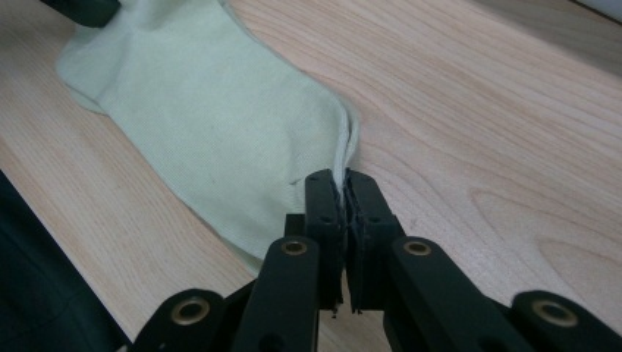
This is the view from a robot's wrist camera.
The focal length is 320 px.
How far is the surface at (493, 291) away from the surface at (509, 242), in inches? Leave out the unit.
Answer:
0.8
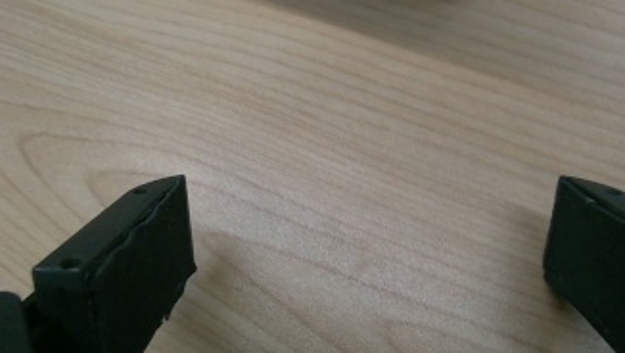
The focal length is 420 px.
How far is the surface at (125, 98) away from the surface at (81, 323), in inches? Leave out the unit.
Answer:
3.5
